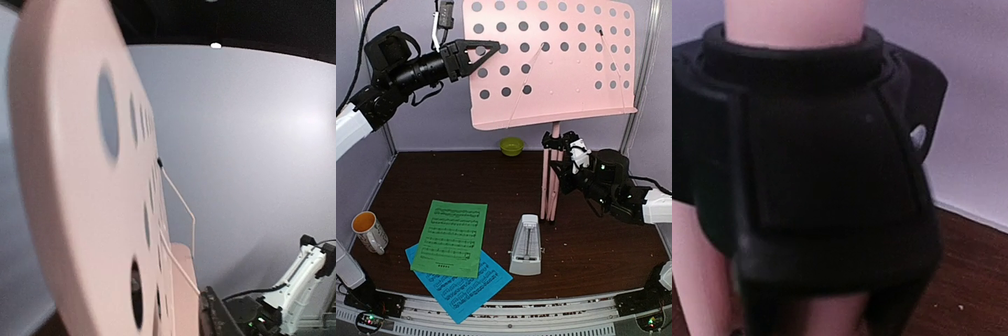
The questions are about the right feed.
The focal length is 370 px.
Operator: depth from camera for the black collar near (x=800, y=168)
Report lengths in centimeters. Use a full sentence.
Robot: From where the picture was taken, the black collar near (x=800, y=168) is about 4.6 cm away.
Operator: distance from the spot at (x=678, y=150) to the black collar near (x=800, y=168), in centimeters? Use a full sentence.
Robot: The black collar near (x=800, y=168) lies at a distance from the spot at (x=678, y=150) of about 3.0 cm.
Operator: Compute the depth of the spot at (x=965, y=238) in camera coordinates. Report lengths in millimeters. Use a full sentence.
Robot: The distance between the lens and the spot at (x=965, y=238) is 503 mm.
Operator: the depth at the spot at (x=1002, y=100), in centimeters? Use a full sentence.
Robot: The z-distance from the camera to the spot at (x=1002, y=100) is 46.6 cm.
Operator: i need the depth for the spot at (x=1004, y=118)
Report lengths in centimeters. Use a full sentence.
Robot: The spot at (x=1004, y=118) sits 47.5 cm from the camera.
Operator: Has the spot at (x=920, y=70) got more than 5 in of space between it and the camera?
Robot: no
